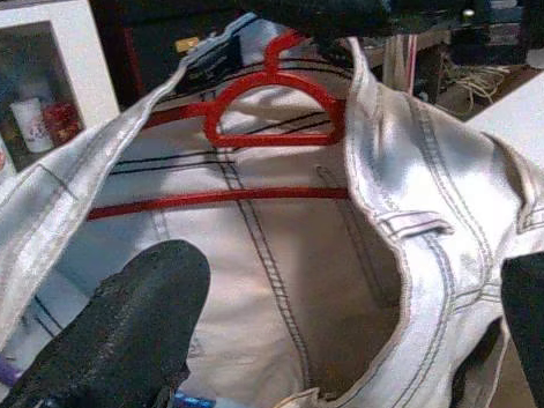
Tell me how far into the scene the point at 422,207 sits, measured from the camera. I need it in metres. 0.20 m.
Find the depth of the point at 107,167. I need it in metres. 0.21 m.
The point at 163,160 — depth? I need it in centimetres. 27 cm.
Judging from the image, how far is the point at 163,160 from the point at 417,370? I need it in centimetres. 17 cm.
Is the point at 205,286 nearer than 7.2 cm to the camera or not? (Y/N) N.
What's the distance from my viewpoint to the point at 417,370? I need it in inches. 7 in.
